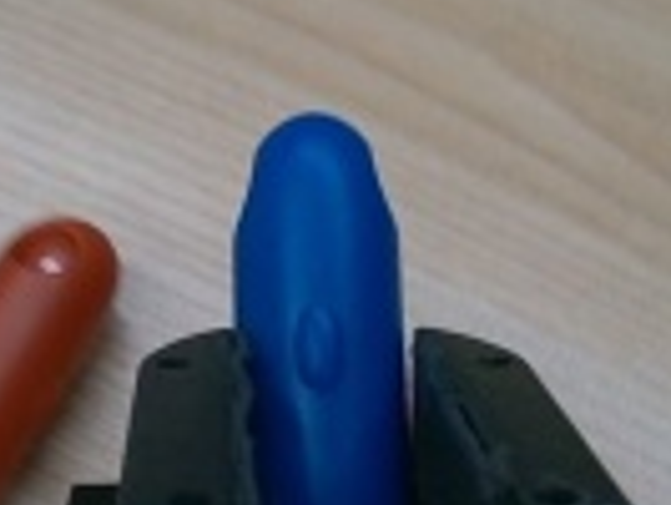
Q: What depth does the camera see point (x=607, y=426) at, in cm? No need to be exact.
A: 15 cm
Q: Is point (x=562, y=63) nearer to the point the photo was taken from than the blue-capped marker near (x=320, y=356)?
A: No
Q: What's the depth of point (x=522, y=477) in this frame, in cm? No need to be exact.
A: 8 cm
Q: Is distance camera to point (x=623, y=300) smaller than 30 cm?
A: Yes
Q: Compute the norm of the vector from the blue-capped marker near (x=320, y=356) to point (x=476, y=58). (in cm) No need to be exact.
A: 10 cm
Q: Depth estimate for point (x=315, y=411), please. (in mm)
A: 92 mm
